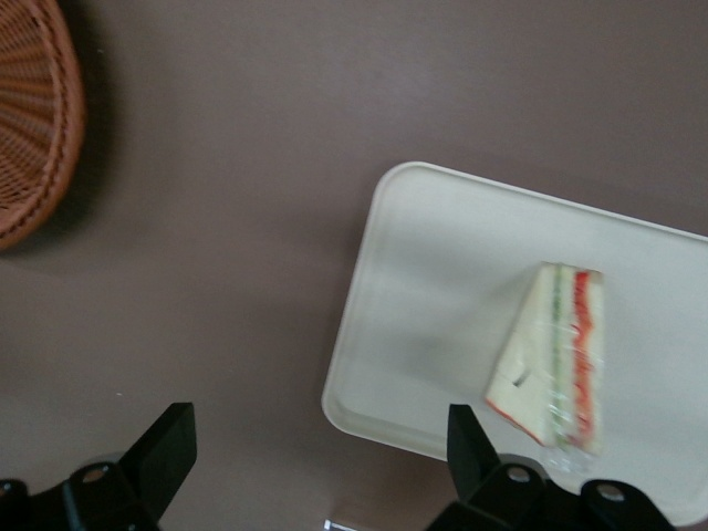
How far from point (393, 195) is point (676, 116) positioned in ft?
0.716

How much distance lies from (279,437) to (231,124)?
0.309 metres

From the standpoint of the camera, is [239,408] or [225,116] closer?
[225,116]

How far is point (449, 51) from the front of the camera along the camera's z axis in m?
0.325

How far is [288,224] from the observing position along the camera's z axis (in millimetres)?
379

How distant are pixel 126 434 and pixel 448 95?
1.551 feet

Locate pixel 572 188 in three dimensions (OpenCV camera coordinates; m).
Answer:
(0.172, -0.066, 0.342)

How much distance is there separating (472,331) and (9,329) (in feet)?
1.551

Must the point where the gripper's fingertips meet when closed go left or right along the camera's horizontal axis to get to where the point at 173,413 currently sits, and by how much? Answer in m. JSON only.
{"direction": "left", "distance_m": 0.046}

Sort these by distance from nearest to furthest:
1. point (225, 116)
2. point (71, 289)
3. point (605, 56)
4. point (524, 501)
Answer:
point (524, 501)
point (605, 56)
point (225, 116)
point (71, 289)

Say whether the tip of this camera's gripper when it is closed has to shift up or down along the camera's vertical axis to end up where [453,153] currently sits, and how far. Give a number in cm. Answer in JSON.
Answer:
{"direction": "up", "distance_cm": 14.8}

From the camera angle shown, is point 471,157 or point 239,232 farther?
point 239,232

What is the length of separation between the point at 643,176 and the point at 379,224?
209 millimetres

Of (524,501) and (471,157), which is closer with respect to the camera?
(524,501)

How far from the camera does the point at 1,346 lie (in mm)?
455

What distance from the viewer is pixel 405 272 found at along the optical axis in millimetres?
377

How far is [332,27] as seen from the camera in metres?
0.331

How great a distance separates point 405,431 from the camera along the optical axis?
0.420 meters

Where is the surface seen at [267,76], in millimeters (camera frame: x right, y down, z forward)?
(-73, -158, 347)

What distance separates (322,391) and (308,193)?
193 mm

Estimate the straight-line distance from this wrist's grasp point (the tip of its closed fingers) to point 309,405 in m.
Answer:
0.280

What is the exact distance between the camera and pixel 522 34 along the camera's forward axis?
0.316 metres

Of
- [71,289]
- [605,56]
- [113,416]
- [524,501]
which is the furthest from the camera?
[113,416]

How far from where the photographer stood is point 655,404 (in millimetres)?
381

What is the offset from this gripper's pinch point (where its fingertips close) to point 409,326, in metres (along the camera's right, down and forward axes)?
(0.060, -0.002, 0.227)

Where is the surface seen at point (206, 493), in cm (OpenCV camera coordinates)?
(-16.9, 25.0, 47.8)

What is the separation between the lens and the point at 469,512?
8.4 cm
